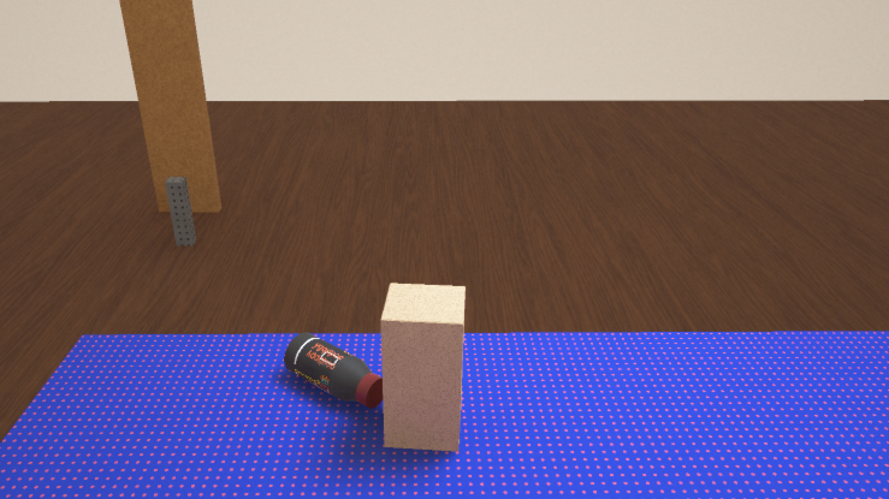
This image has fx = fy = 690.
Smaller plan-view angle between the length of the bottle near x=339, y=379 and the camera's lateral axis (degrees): 37°
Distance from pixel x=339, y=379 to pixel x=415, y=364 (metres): 0.11m
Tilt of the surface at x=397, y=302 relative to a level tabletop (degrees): 0°
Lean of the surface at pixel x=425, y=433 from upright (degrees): 0°
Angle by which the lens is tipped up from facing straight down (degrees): 63°
